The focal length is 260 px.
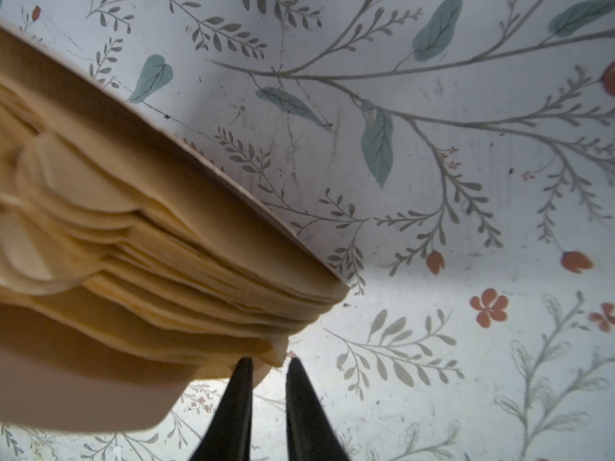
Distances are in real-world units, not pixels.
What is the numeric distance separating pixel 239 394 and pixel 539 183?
151 millimetres

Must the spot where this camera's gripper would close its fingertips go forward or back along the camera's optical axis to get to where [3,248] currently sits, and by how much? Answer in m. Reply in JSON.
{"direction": "back", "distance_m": 0.056}

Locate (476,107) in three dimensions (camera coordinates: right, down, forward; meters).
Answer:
(0.076, -0.053, 0.131)

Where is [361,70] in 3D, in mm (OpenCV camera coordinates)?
(25, -74, 131)

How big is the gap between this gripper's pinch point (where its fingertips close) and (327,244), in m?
0.066

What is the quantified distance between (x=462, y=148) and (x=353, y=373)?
0.390 feet

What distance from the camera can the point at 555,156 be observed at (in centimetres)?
13.2

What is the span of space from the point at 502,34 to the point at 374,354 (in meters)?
0.153

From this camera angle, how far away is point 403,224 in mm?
137

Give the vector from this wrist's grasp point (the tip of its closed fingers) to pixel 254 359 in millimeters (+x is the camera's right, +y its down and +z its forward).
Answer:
(-6, 0, 8)

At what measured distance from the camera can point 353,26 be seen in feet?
0.425

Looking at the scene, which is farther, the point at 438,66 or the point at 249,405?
the point at 438,66

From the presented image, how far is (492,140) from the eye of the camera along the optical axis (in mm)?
132

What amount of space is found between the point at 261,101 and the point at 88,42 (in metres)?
0.112

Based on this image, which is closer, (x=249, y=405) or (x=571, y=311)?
(x=249, y=405)

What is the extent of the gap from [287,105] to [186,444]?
198 millimetres

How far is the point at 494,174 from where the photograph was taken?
13.4cm

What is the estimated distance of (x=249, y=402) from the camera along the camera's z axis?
7.7 centimetres

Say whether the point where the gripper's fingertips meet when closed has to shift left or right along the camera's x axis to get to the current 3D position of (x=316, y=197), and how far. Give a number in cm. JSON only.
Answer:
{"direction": "right", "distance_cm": 1.9}

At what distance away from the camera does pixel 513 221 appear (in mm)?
135

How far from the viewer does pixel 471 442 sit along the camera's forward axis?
0.145 meters

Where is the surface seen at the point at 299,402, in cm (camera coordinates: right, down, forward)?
(-0.3, 4.4, 7.2)

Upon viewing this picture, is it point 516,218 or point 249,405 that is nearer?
point 249,405

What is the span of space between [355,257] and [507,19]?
0.120 m

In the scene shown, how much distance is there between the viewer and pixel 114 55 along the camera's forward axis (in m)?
0.134
